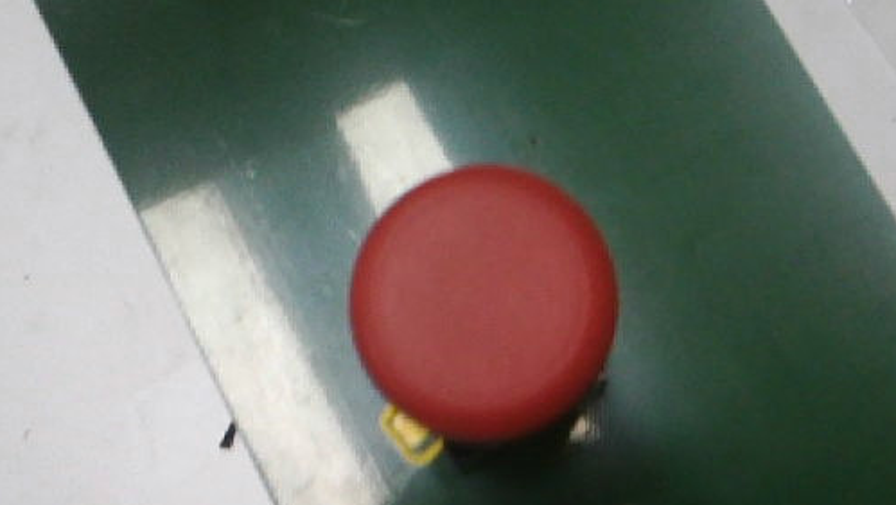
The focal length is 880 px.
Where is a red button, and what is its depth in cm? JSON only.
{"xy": [485, 293], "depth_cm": 8.2}
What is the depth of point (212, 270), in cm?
20.2
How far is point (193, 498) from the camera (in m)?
0.272
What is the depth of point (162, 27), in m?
0.208
